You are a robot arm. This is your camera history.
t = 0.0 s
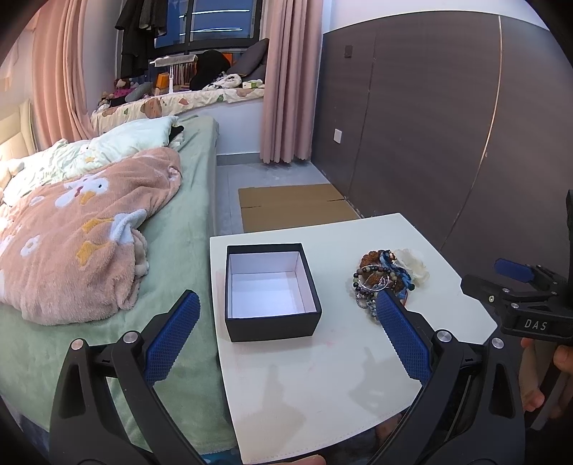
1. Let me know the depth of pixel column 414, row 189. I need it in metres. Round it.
About 0.85m
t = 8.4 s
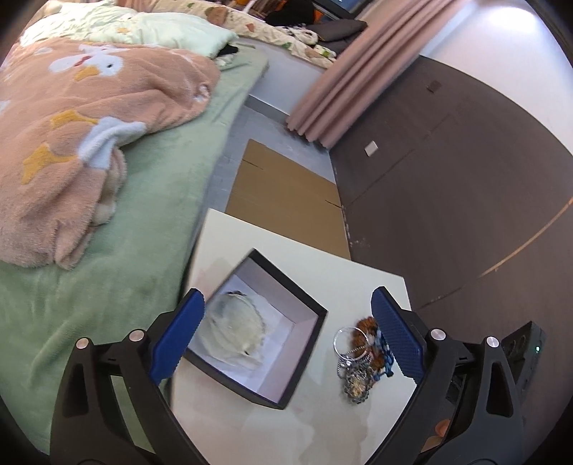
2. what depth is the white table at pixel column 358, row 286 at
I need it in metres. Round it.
About 0.37m
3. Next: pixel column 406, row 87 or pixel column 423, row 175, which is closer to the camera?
Pixel column 423, row 175
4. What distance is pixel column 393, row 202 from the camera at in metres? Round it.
About 1.03m
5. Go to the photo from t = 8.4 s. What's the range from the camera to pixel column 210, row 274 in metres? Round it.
About 0.24m
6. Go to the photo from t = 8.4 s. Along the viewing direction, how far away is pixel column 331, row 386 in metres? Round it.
About 0.23m
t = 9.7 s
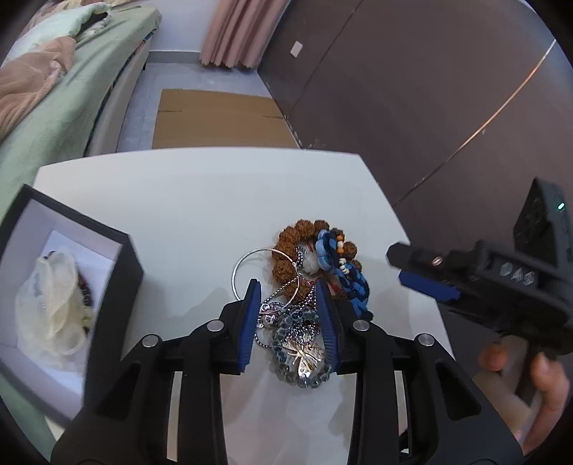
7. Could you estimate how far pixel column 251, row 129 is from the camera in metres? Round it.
About 0.98m
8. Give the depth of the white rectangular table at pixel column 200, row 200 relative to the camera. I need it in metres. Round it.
About 0.19m
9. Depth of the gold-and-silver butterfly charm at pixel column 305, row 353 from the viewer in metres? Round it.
About 0.15m
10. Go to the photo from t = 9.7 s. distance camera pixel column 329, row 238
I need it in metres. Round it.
About 0.18m
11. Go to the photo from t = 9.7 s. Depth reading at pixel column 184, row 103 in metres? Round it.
About 0.90m
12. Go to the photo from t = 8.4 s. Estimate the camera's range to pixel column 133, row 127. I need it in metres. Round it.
About 0.21m
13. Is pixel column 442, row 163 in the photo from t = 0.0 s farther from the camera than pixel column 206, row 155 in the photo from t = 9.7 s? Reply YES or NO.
YES
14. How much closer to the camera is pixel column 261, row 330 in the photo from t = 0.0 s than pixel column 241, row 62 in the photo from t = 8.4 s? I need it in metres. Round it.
0.49m
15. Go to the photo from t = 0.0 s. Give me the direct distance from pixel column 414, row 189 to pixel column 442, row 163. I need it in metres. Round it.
About 0.20m
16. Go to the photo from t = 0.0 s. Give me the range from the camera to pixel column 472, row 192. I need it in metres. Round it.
About 0.56m
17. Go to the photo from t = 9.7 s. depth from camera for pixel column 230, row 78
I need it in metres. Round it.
About 1.19m
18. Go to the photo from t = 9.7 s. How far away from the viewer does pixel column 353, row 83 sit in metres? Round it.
About 0.71m
